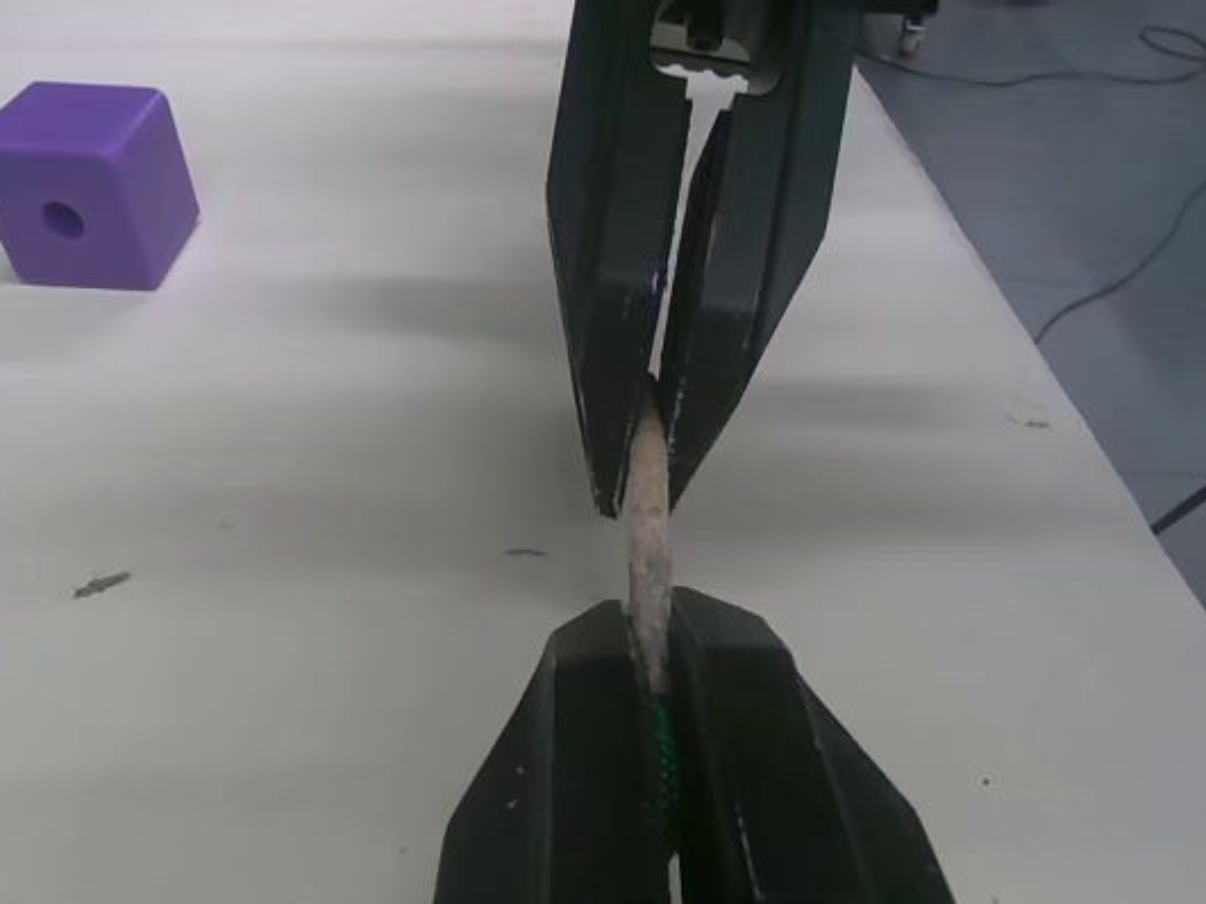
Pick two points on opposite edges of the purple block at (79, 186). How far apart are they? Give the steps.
True size ≈ 3.9 cm
Endpoints: (79, 82), (79, 287)
Size in the image = 287 - 82 = 205 px
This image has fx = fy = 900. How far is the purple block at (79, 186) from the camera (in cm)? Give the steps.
Distance from the camera = focal length × true size / size in the image = 900 × 3.9 / 205 = 17.1 cm
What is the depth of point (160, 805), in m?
0.107
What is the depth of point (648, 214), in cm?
10.4
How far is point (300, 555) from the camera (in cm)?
13.3
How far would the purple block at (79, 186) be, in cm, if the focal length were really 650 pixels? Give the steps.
Distance from the camera = focal length × true size / size in the image = 650 × 3.9 / 205 = 12.4 cm
